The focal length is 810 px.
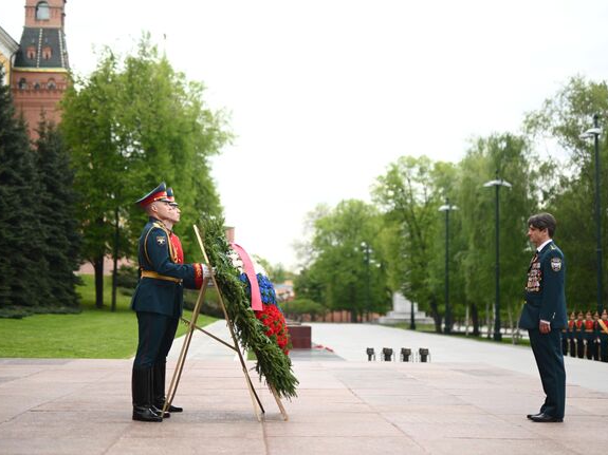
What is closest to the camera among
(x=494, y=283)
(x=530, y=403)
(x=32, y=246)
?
(x=530, y=403)

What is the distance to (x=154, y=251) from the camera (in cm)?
825

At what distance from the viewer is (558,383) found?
8638mm

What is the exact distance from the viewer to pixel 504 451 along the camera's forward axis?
264 inches

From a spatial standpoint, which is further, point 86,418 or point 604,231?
point 604,231

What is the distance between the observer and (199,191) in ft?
178

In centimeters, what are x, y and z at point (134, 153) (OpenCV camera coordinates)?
(-1034, -453, 5015)

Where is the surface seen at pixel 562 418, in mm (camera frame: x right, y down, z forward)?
(2751, 2041, 8614)

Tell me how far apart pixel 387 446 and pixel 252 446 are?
114cm

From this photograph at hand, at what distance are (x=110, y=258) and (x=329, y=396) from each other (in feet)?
141

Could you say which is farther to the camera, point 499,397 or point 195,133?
point 195,133

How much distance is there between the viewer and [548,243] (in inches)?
356

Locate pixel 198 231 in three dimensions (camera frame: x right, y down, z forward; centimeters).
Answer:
(-110, 4, 852)

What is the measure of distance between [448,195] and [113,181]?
2447cm

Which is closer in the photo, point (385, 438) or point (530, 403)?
point (385, 438)

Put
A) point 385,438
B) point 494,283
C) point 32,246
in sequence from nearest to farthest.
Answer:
point 385,438
point 32,246
point 494,283

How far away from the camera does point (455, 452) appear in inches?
260

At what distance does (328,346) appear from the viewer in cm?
3164

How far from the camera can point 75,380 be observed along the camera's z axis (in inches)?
488

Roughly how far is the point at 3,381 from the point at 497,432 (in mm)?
7573

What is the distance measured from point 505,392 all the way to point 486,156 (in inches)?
1467

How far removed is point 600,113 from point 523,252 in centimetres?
847

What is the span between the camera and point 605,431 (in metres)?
8.01
